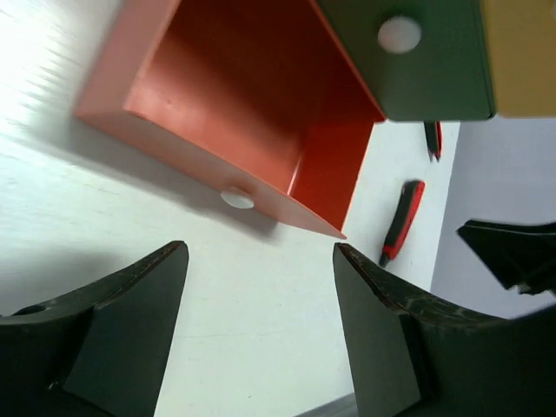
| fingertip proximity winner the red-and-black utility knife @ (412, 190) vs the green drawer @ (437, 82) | green drawer |
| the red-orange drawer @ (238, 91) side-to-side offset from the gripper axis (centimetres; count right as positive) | -2 |
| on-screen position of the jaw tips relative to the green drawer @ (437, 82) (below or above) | below |
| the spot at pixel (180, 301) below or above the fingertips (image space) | below |
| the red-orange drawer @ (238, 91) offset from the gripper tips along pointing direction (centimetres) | 14 |
